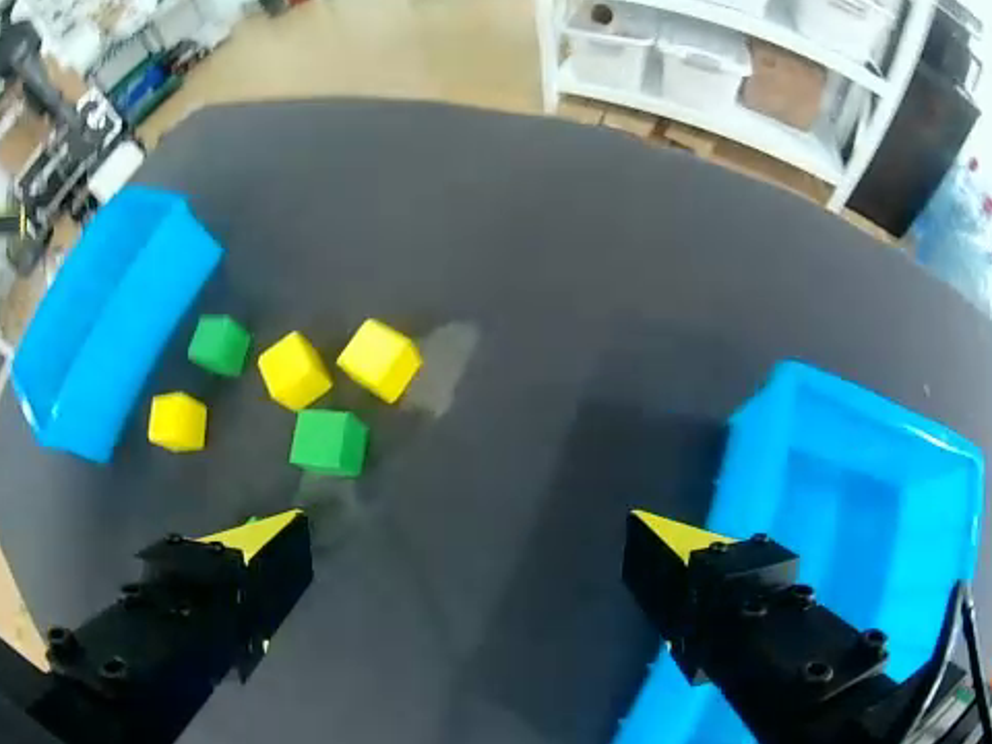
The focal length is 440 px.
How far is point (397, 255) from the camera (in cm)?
29.1
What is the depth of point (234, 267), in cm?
31.7
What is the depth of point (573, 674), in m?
0.174
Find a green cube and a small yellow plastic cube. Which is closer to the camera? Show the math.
Green cube: pixel (329, 443), depth ≈ 20.8 cm
Small yellow plastic cube: pixel (176, 420), depth ≈ 23.3 cm
Depths: 20.8 < 23.3
Answer: green cube
